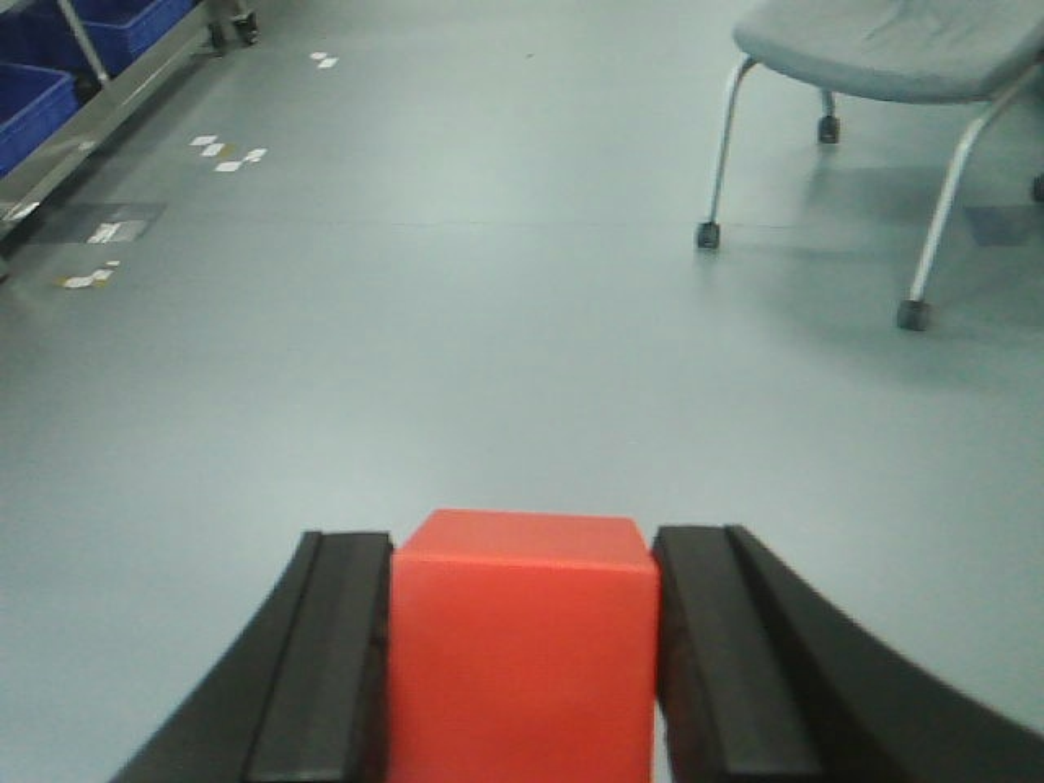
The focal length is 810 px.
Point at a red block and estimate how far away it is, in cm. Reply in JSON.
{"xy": [524, 619], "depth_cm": 9.2}
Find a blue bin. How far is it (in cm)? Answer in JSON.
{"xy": [38, 101], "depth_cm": 211.0}
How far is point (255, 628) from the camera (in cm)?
9.4
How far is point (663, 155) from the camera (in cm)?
195.4
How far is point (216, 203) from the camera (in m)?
2.113
